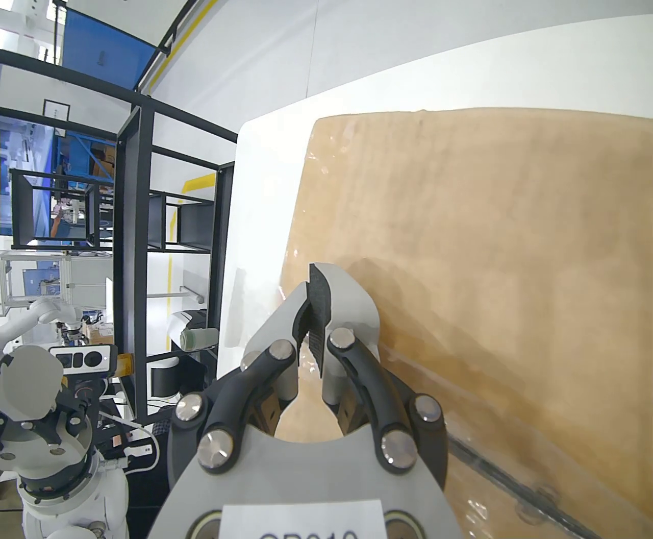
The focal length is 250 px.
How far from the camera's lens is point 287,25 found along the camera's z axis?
1.31m

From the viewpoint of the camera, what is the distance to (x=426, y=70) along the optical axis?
0.808ft

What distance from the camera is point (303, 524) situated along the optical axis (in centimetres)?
6.4

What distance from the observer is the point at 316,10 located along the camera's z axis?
3.814 ft

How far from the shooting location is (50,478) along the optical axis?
0.742 feet

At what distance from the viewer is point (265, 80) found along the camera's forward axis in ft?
4.72

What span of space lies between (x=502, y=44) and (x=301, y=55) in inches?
55.78

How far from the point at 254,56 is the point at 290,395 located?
2.05 meters

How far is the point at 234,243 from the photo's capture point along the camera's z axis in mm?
518

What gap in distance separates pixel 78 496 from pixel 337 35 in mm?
1624

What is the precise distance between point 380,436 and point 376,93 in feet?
1.13

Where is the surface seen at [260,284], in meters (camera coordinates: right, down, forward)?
(-0.101, 0.025, 0.455)

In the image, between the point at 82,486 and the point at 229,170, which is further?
the point at 229,170

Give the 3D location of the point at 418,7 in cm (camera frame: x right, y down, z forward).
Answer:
(38.2, -97.8, 82.1)

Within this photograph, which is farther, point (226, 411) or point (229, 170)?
point (229, 170)

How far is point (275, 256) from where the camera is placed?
425 mm

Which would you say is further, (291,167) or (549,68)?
(291,167)
